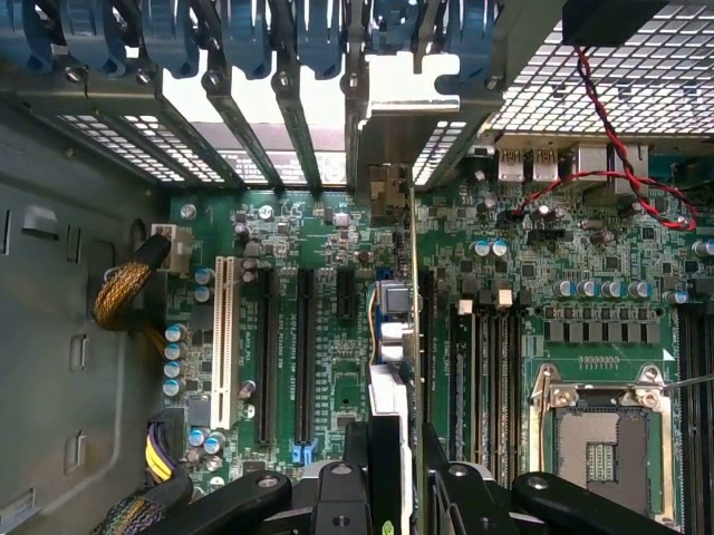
What's the depth of point (362, 40) in this frame in m? Answer: 0.125
which is deeper point (70, 351) or point (602, 268) Answer: point (602, 268)
I need to know which of point (169, 40) and point (146, 493) is farther from the camera. Answer: point (146, 493)
distance from camera to point (433, 38) in m? Answer: 0.126
